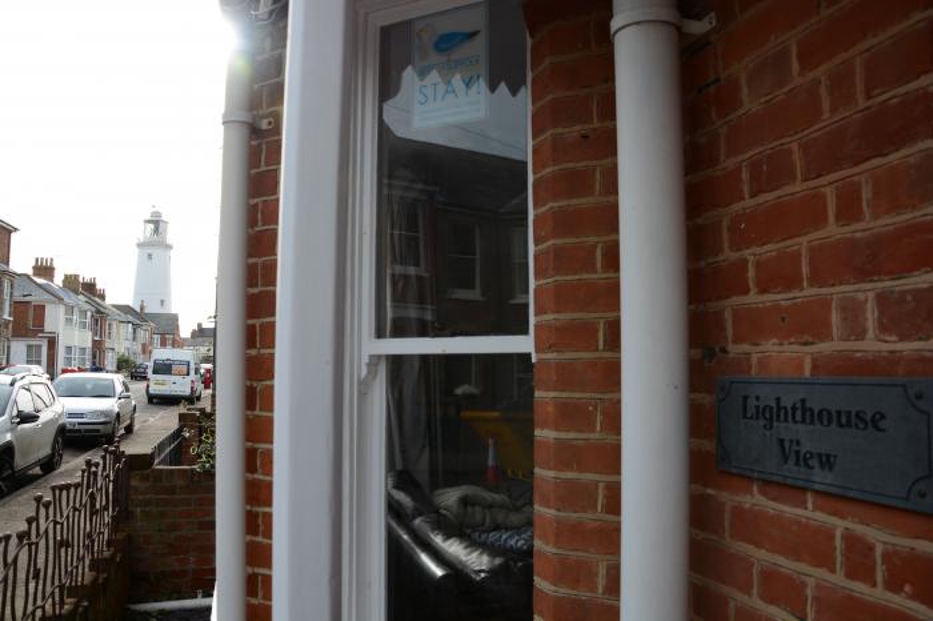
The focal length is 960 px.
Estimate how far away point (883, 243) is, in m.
1.30
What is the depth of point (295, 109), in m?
1.70
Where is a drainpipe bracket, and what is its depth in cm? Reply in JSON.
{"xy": [661, 17], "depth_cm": 151.9}
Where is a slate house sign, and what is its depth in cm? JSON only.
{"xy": [831, 436], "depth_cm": 134.8}
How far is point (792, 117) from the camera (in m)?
1.43
